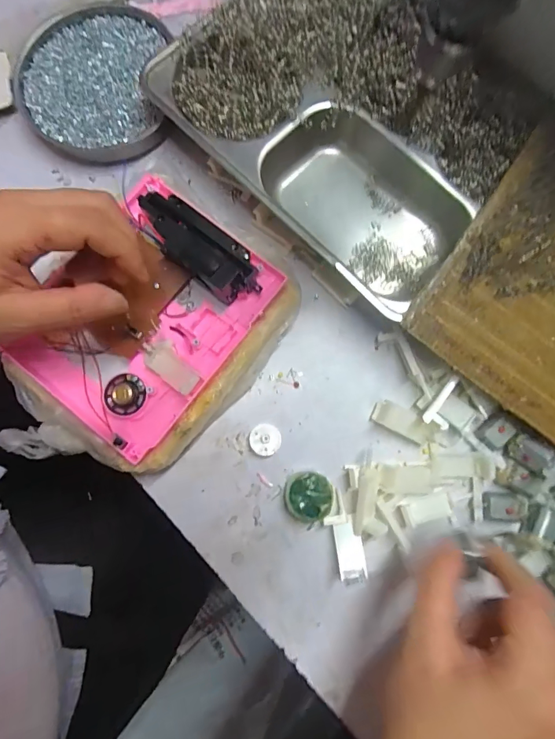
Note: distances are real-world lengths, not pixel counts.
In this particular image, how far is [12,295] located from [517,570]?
29.7 cm

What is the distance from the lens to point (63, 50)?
1.122 ft

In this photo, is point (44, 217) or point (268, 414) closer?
point (44, 217)

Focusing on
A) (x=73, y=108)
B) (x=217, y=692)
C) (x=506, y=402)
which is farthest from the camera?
(x=217, y=692)

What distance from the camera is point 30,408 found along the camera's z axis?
293 mm

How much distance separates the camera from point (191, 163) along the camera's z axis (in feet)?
1.120

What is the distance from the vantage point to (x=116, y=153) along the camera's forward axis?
33.4 centimetres

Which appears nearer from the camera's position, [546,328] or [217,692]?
[546,328]

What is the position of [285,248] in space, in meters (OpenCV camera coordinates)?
(0.006, -0.099, 0.336)

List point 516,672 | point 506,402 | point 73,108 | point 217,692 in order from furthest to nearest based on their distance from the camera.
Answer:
1. point 217,692
2. point 73,108
3. point 506,402
4. point 516,672

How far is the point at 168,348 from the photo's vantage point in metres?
0.289

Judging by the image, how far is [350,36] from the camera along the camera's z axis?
0.301 m

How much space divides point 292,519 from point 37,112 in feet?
1.263

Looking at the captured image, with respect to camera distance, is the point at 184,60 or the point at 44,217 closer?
the point at 44,217

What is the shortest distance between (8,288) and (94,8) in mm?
288

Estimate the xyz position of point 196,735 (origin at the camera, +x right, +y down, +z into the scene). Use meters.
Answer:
(-0.122, 0.545, 0.657)

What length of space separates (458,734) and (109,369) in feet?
0.882

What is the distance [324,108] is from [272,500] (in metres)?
0.299

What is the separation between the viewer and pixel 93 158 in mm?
333

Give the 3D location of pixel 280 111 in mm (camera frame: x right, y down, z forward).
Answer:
(2, -197, 309)

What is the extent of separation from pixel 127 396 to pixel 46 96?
27.0 centimetres

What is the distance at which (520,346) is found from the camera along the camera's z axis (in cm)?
29.0

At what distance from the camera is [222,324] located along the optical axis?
11.65 inches
